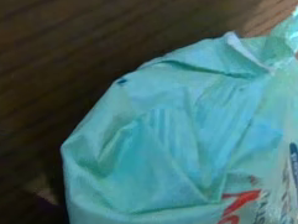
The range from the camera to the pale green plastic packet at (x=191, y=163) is 0.07 m.
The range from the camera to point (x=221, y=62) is 0.08 m.
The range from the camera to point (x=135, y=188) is 0.07 m.
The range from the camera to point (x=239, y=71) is 0.08 m.
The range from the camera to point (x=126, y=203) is 0.07 m.
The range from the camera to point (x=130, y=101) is 0.08 m.
